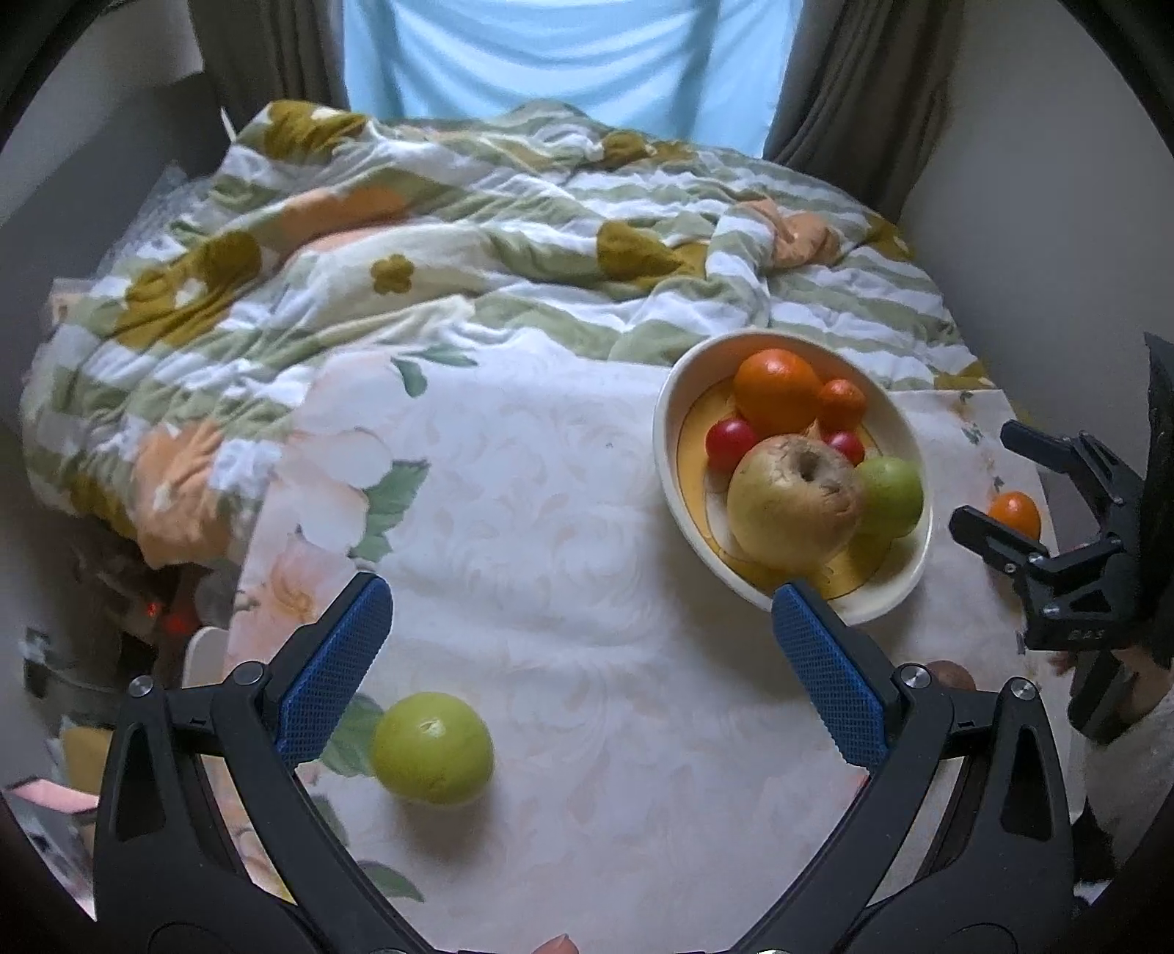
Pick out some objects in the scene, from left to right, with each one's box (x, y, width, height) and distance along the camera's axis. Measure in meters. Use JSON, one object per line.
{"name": "floral striped blanket", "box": [22, 102, 963, 463], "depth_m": 0.561}
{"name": "green apple", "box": [370, 692, 125, 114], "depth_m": 0.140}
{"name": "white bowl", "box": [654, 329, 279, 296], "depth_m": 0.282}
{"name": "small red fruit", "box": [705, 418, 54, 55], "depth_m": 0.247}
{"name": "brown round fruit", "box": [726, 434, 138, 139], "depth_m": 0.188}
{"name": "orange fruit", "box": [733, 349, 89, 91], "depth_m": 0.247}
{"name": "orange fruit", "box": [817, 379, 50, 55], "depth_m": 0.267}
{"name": "small red fruit", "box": [825, 432, 41, 34], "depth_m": 0.252}
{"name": "green apple", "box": [856, 456, 68, 83], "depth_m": 0.211}

